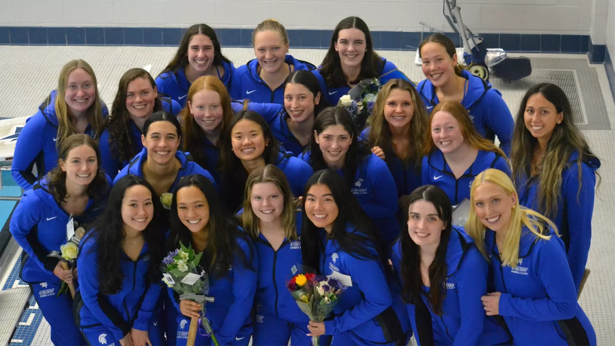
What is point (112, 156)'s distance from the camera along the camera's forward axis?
9.09m

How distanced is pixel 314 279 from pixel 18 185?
4.86 m

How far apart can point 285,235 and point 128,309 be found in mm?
1044

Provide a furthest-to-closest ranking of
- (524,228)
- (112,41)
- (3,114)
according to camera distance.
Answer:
(112,41)
(3,114)
(524,228)

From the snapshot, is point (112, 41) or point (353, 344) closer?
point (353, 344)

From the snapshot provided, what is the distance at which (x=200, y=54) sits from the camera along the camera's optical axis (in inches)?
396

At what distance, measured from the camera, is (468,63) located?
15195 millimetres

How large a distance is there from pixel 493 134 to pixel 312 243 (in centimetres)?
213

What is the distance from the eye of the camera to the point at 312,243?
7.64 meters

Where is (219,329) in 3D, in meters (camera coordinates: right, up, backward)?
(-0.50, -0.89, -8.10)

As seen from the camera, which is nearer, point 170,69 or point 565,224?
point 565,224

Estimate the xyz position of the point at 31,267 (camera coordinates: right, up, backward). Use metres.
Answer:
(-1.65, -0.57, -8.56)

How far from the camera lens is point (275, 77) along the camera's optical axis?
33.1 feet

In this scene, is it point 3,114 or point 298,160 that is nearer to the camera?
point 298,160

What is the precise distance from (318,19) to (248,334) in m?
9.82

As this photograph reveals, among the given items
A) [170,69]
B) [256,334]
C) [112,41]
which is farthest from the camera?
[112,41]

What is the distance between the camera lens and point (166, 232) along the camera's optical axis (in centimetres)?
802

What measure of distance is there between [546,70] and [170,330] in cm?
887

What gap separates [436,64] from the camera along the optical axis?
8.92 metres

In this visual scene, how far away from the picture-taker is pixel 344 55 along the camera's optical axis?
9.82 meters

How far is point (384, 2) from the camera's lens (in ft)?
56.6

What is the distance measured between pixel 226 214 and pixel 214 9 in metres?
10.2

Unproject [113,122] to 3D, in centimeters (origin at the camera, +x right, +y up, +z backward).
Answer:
(-124, 33, -916)
